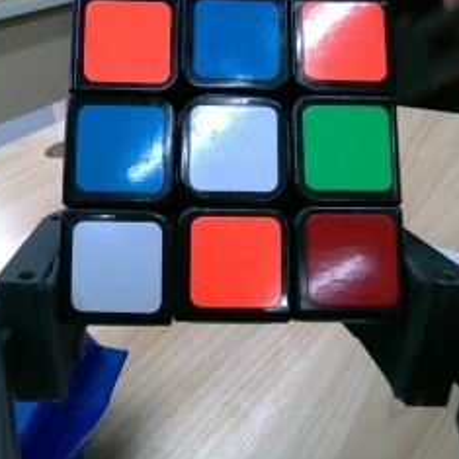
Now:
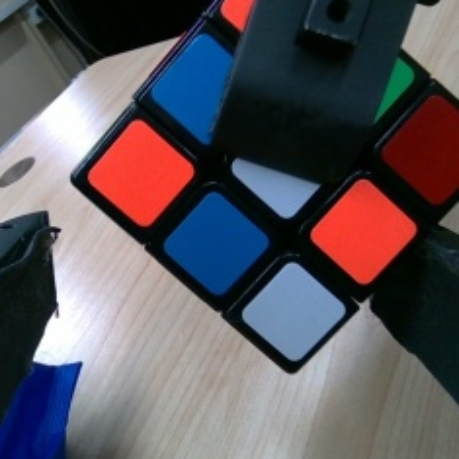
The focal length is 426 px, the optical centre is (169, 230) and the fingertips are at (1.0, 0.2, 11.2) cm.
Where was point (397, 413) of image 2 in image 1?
out of view
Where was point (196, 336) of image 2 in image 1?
[225, 366]
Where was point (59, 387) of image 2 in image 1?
[102, 367]
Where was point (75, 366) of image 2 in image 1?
[120, 353]
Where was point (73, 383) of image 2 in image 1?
[117, 368]
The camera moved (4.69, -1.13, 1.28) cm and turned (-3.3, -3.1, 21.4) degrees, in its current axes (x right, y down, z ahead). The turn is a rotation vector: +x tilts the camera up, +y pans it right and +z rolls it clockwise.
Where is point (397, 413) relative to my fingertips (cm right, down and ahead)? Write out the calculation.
In image 1: out of view, so can't triangulate
Depth by eye ≈ 14.0 cm
Right of the camera = (x − centre x) × depth / focal length = (397 − 169) × 14.0 / 426 = 7.5 cm
Down from the camera = (y − centre y) × depth / focal length = (413 − 230) × 14.0 / 426 = 6.0 cm
From the fingertips = (right, down, depth) − fingertips = (7.5, 6.0, 14.0) − (1.0, 0.2, 11.2) = (6.5, 5.8, 2.8) cm
Between the fingers? no
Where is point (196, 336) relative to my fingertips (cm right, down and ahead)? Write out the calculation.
In image 1: (225, 366)
Lens distortion: small
Without the rotation = (225, 366) rotated by (3.3, 3.1, -21.4) degrees = (288, 308)
Disparity in x = 288 − 196 = 92 px
Pixels from centre = 288 − 169 = 119 px
Depth = (focal length × move right − pixels from centre × move ahead) / disparity = (426 × 4.69 − 119 × 1.28) / 92 = (1997.94 − 152.32) / 92 = 1845.62 / 92 = 20.1 cm
Right of the camera = (x − centre x) × depth / focal length = (196 − 169) × 20.1 / 426 = 1.3 cm
Down from the camera = (y − centre y) × depth / focal length = (336 − 230) × 20.1 / 426 = 5.0 cm
From the fingertips = (right, down, depth) − fingertips = (1.3, 5.0, 20.1) − (1.0, 0.2, 11.2) = (0.3, 4.8, 8.9) cm
Between the fingers? no
